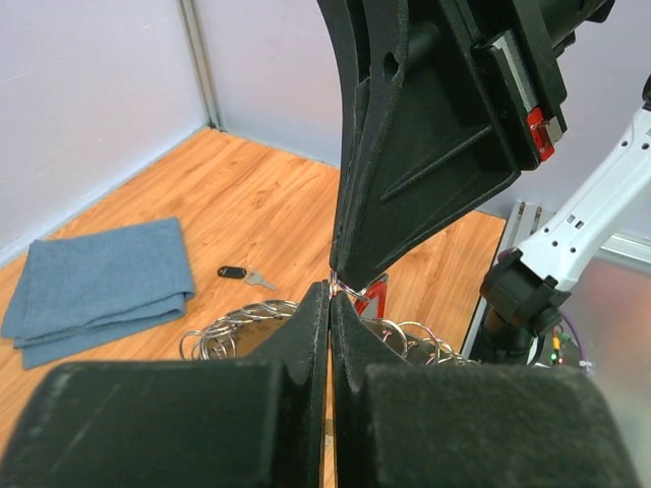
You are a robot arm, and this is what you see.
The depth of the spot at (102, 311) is 56.5 centimeters.
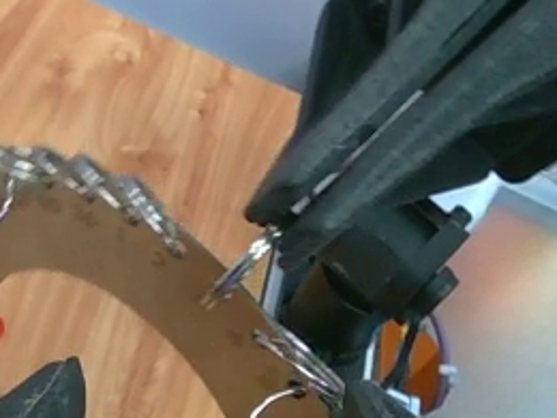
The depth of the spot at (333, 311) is 55.0 centimeters.
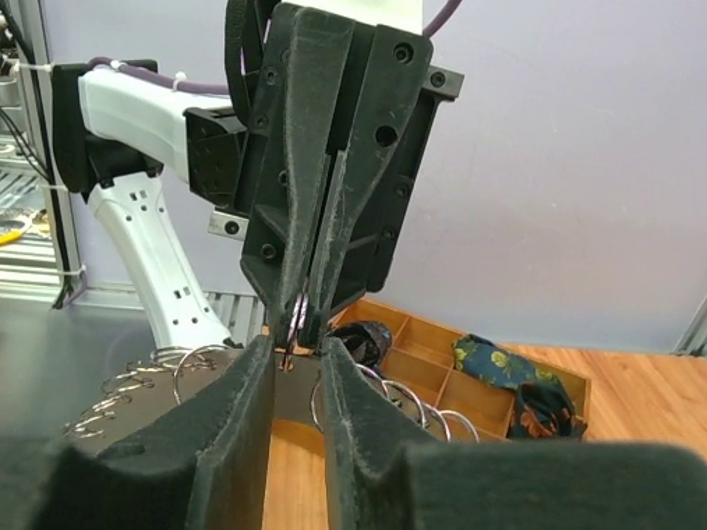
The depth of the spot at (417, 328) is 79.2 centimeters.
